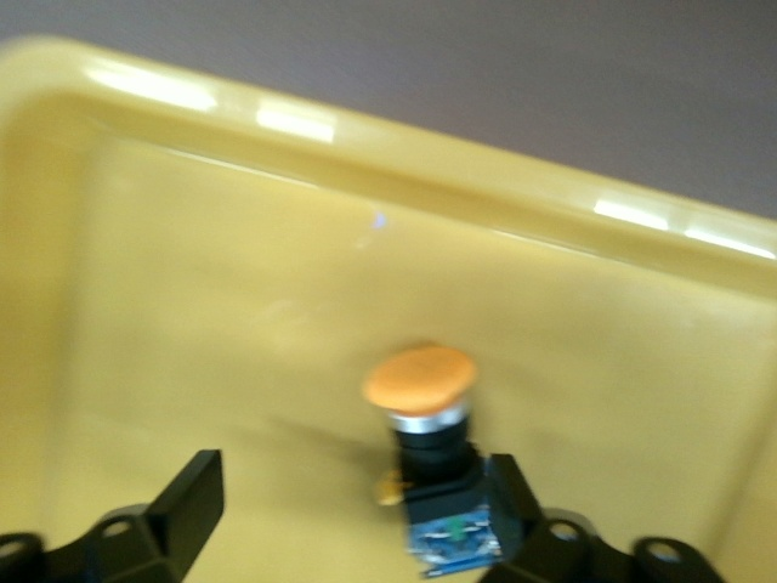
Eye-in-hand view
### For the slowest grab of the yellow tray at <222, 245>, should the gripper parked at the left or right edge of the picture be used?
Right

### Would a person facing the camera need to reach to their right to get the yellow tray at <222, 245>?
Yes

